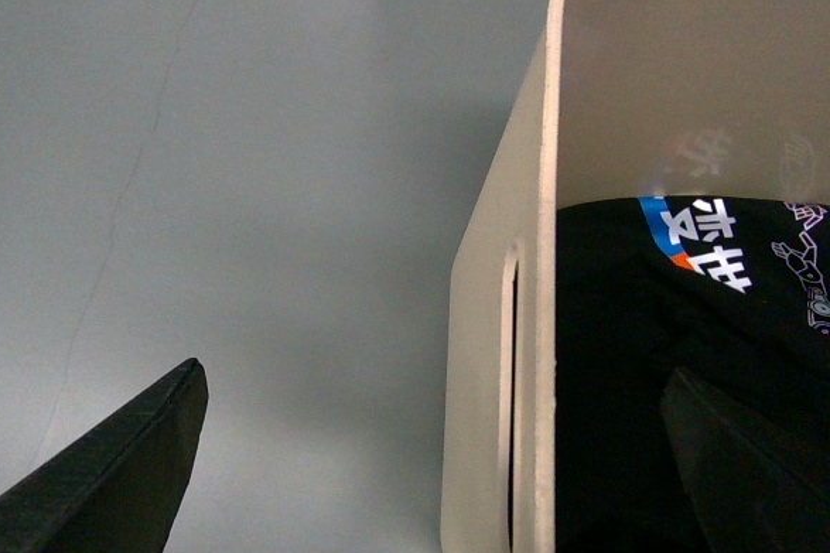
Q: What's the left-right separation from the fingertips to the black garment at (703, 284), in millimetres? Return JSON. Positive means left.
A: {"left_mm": -155}
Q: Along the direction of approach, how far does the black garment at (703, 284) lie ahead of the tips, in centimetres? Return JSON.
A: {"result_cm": 16.5}
